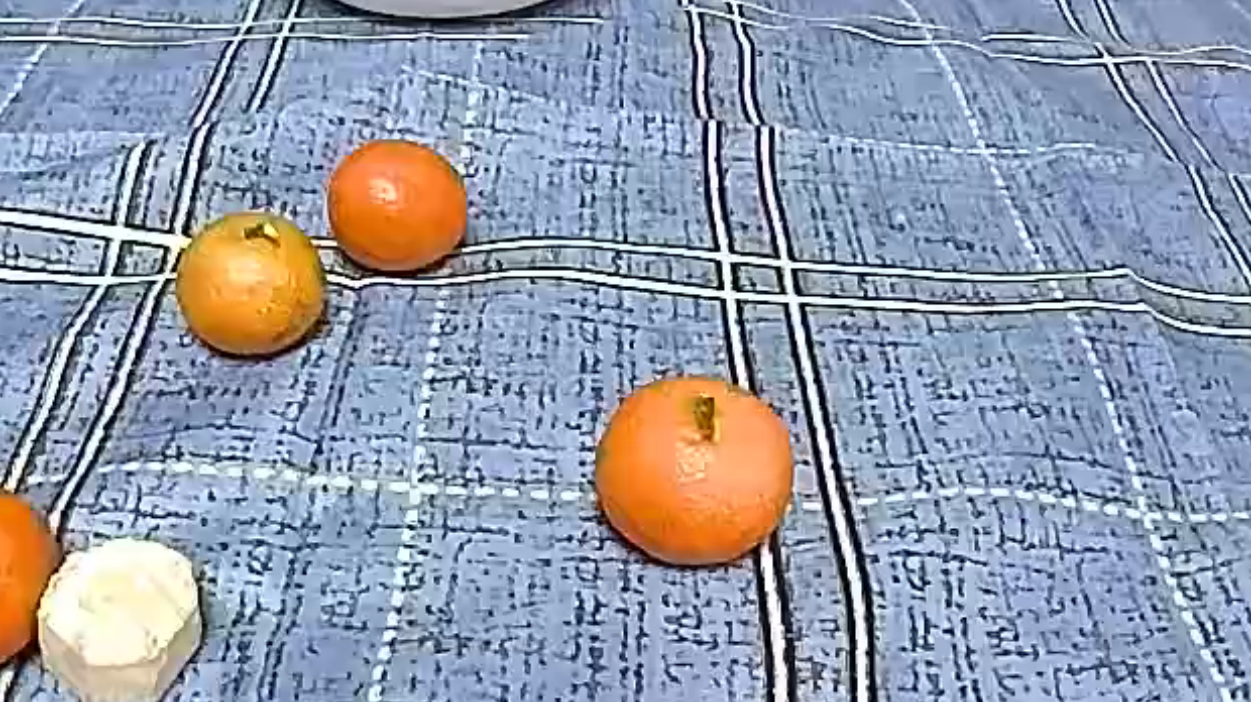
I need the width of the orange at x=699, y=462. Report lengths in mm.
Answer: 36 mm
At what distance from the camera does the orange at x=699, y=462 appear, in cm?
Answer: 21.9 cm
